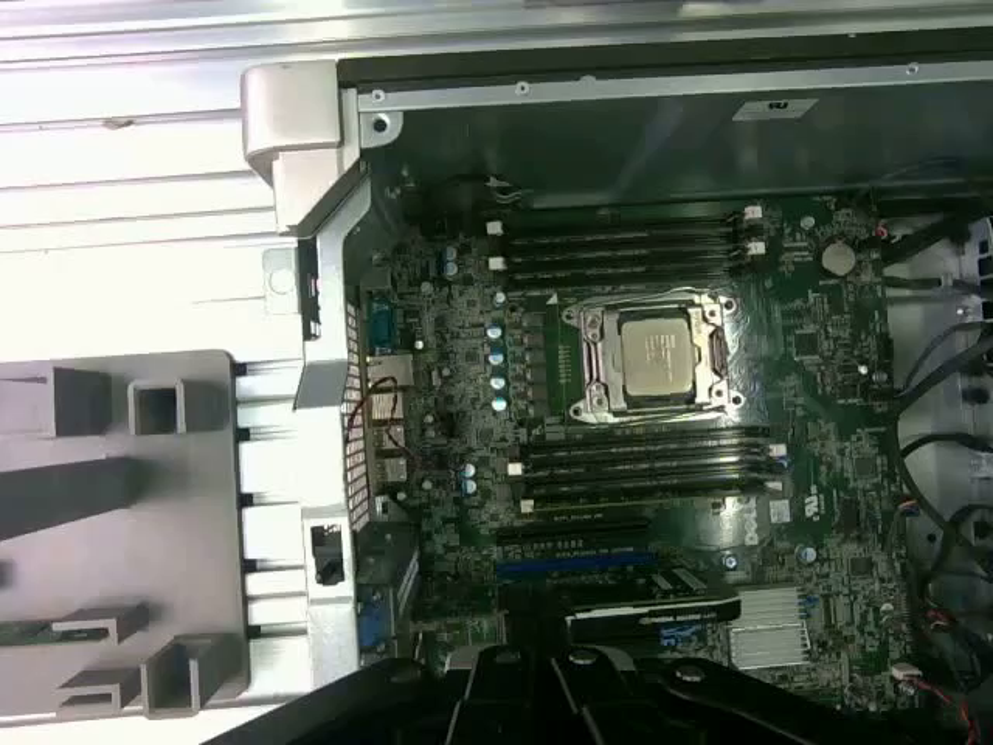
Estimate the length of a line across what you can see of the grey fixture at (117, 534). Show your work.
Real size ≈ 20.1 cm
Edge pixels: (110, 356), (125, 708)
Apparent size = √((125 − 110)² + (708 − 356)²) = 352 px
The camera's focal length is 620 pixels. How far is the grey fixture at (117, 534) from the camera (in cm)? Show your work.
Depth = focal length × real size / apparent size = 620 × 20.1 / 352 = 35.4 cm
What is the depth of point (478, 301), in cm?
35.9
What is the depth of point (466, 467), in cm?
34.7
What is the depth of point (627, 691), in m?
0.104
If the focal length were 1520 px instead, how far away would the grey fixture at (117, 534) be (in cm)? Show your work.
Depth = focal length × real size / apparent size = 1520 × 20.1 / 352 = 86.8 cm
